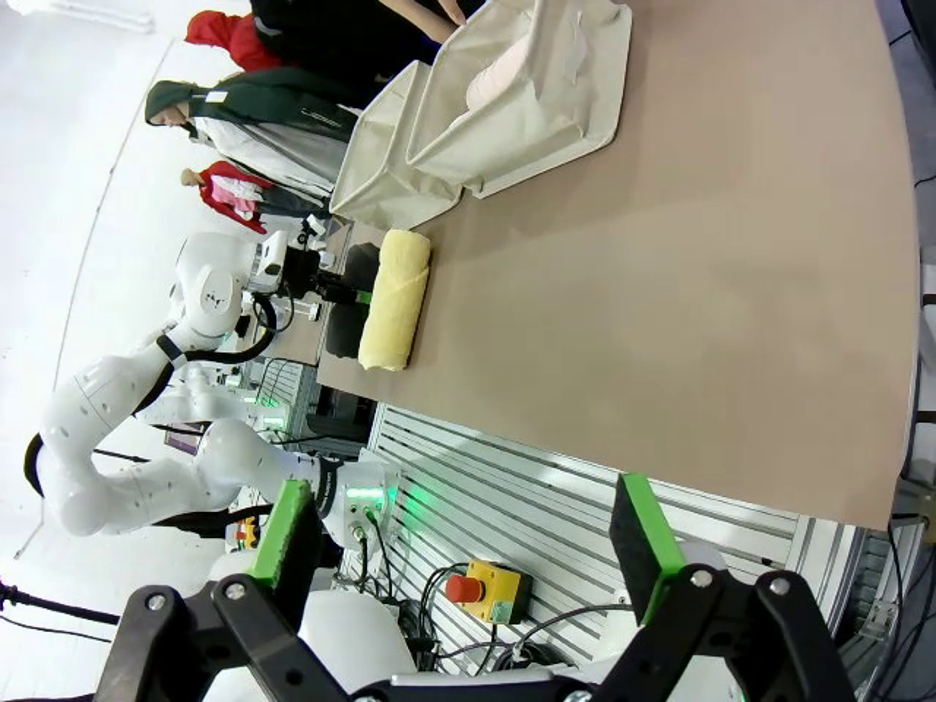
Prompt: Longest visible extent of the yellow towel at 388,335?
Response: 8.5 inches

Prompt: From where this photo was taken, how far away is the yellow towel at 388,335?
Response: 30.6 inches

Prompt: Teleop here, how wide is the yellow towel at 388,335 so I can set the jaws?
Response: 3.0 inches

